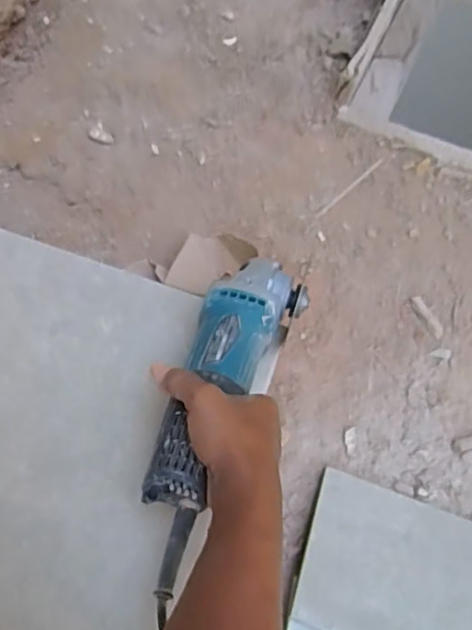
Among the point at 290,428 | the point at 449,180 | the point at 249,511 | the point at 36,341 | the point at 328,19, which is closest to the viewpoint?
the point at 249,511

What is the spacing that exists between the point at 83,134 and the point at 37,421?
363 millimetres

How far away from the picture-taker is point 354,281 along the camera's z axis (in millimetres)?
682

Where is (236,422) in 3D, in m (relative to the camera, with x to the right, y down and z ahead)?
(0.000, 0.073, 0.393)

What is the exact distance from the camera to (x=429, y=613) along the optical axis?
0.498 meters

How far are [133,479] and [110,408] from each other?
0.227ft

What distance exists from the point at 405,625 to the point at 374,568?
2.00 inches

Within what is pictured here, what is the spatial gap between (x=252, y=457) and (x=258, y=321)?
0.149m

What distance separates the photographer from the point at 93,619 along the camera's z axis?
0.422 meters

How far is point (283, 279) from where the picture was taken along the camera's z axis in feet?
1.793

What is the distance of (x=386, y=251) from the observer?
705 millimetres

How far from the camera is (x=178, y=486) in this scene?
41.0 centimetres

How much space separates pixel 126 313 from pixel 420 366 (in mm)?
309

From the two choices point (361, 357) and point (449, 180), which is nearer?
point (361, 357)

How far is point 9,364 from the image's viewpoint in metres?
0.522

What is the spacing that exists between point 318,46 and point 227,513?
0.630 metres

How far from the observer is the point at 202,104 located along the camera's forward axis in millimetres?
740

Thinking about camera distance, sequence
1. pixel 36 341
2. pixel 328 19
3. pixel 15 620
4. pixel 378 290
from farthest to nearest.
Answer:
pixel 328 19 → pixel 378 290 → pixel 36 341 → pixel 15 620

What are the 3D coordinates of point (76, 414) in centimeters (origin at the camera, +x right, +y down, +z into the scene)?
(-14.1, 8.8, 50.4)

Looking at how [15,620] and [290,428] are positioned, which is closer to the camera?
[15,620]

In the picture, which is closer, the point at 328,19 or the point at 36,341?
the point at 36,341

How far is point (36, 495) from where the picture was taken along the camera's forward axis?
46.6 cm

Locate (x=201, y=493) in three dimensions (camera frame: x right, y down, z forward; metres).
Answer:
(-0.025, 0.128, 0.411)
